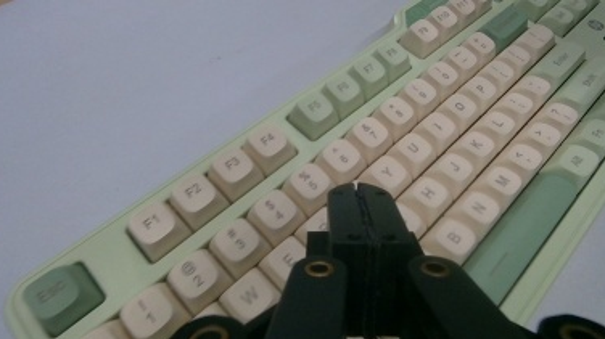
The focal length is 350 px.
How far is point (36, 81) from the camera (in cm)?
22.9
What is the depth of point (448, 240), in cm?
13.6
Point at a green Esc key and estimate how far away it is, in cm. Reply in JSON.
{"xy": [63, 294], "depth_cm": 11.6}
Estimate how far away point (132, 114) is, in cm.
21.3
